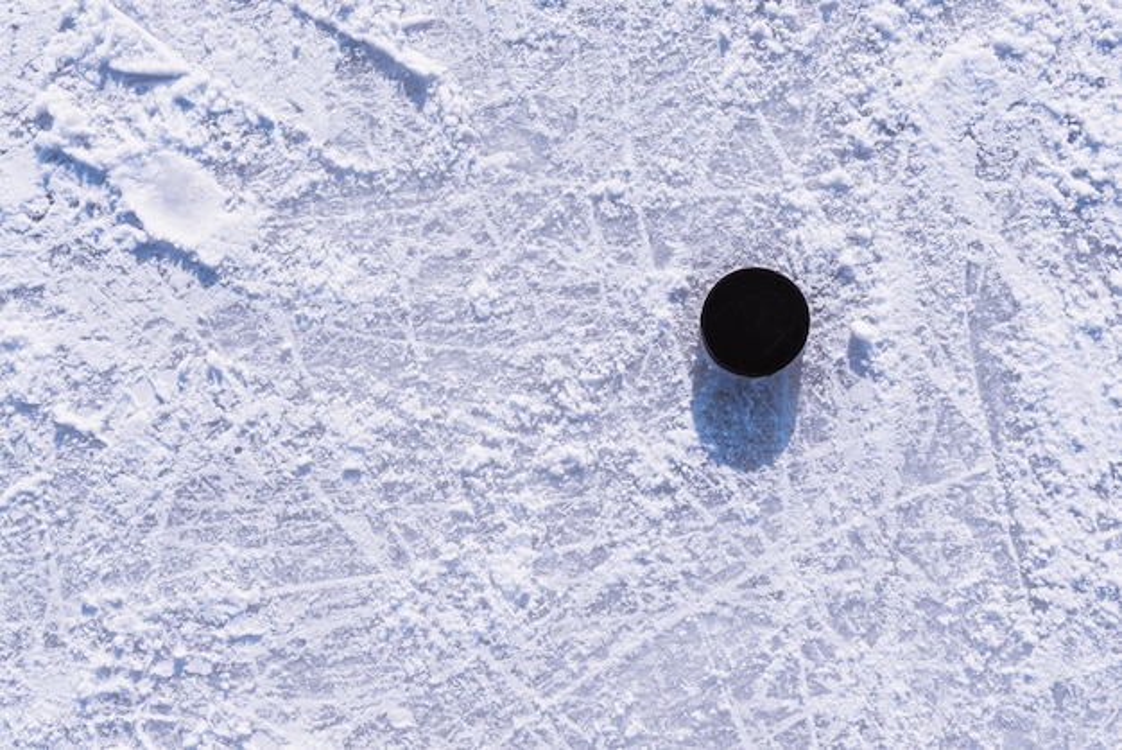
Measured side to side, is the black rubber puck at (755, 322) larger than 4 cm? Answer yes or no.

yes

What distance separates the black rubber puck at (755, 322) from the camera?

Roughly 104 cm.

